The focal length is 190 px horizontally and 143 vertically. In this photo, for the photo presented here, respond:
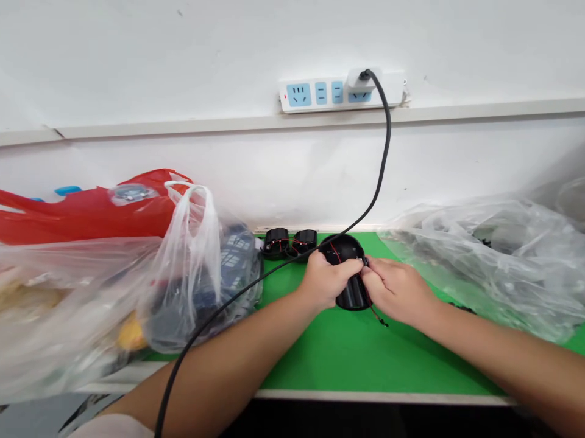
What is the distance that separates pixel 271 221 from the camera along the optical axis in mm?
554

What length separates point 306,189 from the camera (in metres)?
0.445

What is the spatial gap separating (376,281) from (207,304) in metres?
0.205

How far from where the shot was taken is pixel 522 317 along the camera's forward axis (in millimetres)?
209

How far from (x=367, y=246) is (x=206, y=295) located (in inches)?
19.18

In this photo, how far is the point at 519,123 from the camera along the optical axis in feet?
0.935

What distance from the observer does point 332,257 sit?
29.5 centimetres

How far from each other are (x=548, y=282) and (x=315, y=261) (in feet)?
1.099

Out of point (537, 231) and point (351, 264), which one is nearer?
point (351, 264)

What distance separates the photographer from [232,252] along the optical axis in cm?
36.5

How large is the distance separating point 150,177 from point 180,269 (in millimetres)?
315

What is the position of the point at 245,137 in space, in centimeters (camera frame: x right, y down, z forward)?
(-8.4, -20.2, 38.2)

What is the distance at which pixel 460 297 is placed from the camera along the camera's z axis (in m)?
0.274

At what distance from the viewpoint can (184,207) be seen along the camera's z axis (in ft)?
0.860

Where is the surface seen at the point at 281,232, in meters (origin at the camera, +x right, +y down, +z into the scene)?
(-0.023, 0.046, 0.501)

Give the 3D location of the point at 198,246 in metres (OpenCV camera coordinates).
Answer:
(-0.101, 0.041, 0.235)

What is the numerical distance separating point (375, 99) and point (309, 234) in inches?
14.21

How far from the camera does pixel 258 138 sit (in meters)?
0.377

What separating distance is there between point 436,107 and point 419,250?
35.0 cm
